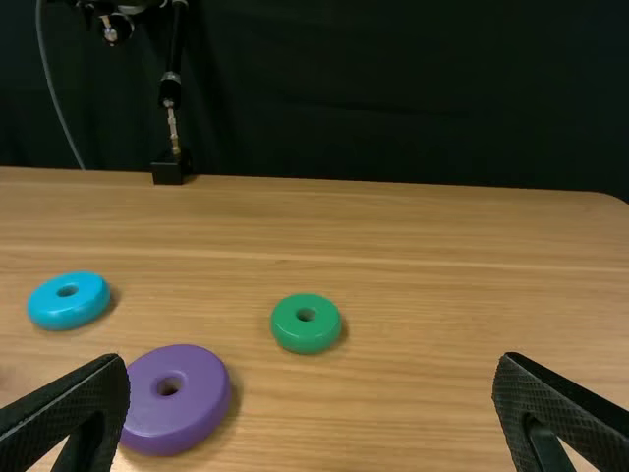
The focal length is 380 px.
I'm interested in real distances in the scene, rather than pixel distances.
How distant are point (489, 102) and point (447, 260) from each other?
0.375 meters

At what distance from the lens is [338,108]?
676mm

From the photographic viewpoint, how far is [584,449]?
65 millimetres

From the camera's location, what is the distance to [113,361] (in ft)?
0.295

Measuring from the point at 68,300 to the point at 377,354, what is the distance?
0.262 meters

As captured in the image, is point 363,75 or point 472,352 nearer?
point 472,352

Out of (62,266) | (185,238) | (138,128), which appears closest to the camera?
(62,266)

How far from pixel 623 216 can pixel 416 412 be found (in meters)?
0.490

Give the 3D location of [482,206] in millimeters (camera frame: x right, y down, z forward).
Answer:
(253, -46, 552)

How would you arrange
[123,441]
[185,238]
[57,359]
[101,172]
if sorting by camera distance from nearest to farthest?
1. [123,441]
2. [57,359]
3. [185,238]
4. [101,172]

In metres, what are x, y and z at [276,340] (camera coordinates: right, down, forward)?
(-0.026, 0.084, 0.313)

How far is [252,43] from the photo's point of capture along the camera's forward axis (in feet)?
2.092

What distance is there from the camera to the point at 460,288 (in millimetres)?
382

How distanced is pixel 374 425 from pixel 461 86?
586mm

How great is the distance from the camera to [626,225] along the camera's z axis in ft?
1.681

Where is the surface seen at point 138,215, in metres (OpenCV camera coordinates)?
(-0.222, -0.029, 0.497)

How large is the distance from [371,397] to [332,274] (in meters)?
0.149

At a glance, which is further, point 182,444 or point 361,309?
point 361,309

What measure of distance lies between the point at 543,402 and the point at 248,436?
210mm

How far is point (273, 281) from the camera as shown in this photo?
1.258ft

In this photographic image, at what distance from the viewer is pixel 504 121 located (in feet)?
2.172

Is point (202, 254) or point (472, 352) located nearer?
point (472, 352)

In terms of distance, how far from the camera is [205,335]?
31.6 centimetres
